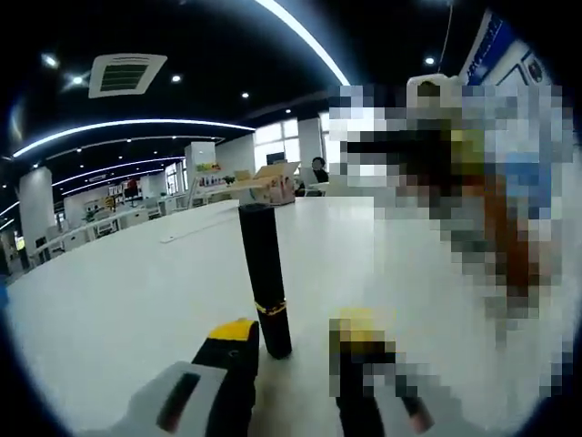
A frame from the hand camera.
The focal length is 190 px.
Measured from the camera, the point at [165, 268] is 264 mm away.
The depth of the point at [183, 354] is 108 mm.
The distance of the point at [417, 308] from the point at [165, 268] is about 353 mm.
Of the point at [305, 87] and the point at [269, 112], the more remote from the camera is the point at [269, 112].
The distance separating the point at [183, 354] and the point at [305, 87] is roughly 4628 mm.
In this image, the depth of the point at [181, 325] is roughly 141 mm.
